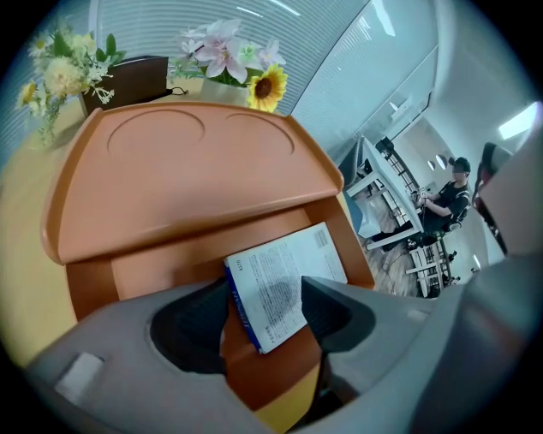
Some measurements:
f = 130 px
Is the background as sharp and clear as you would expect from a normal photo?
No, the background looks soft and smeared, and the wide lens bends the view and leaves dark corners.
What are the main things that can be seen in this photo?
There is an orange-brown box with its lid open, a white package inside it, flowers, a dark box, gripper fingers, and a person sitting in the background.
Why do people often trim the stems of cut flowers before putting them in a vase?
A fresh cut helps the stems take up water, so the flowers last longer.
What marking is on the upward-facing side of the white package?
It is covered with small printed text that is too blurry to read.
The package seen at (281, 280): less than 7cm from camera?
no
